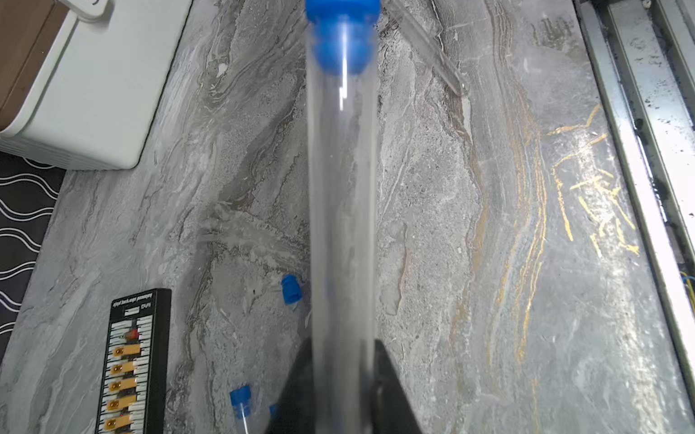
Query: The surface at 96,397 vs the surface at 664,151: is the first one nearer the camera?
Result: No
Query: What's the camera depth reading for the surface at 485,191? A rough figure will do.
Result: The estimated depth of the surface at 485,191 from the camera is 239 mm.
Query: For this image, determine the depth of the surface at 80,386. A rough figure will do.
Result: The distance from the camera to the surface at 80,386 is 358 mm.
Query: Kindly provide the distance between the surface at 225,300 and the surface at 179,122. A rough figure will do.
Result: Measured in 3D, the distance from the surface at 225,300 to the surface at 179,122 is 243 mm.
Query: What's nearer the camera in this picture, the surface at 188,197 or the surface at 225,300?
Result: Of the surface at 188,197 and the surface at 225,300, the camera is closer to the surface at 225,300.
